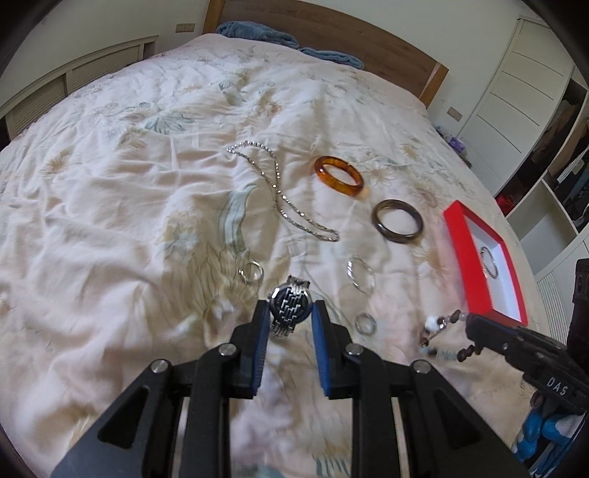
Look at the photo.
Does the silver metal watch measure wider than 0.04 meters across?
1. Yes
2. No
2
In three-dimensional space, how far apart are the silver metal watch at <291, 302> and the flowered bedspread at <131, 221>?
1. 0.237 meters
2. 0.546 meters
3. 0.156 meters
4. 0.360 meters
3
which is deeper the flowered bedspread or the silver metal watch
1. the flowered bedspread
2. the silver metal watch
1
